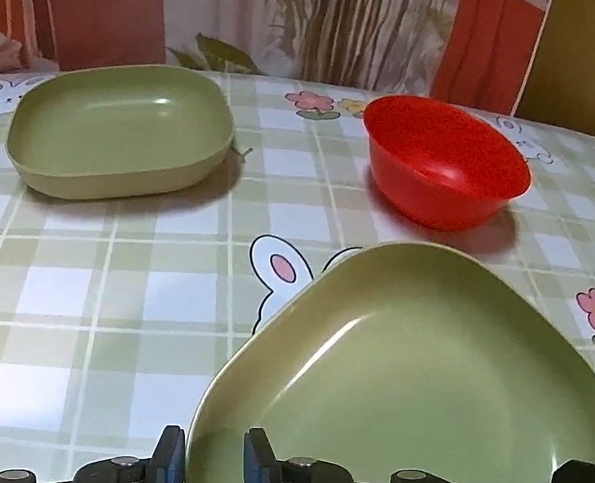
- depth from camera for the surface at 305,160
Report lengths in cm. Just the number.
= 35.3
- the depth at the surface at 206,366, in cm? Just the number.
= 22.0
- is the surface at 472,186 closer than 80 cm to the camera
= Yes
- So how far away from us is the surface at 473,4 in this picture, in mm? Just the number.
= 453
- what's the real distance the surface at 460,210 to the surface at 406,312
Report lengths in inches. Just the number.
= 5.1
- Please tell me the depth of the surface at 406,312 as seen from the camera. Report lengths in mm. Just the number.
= 187
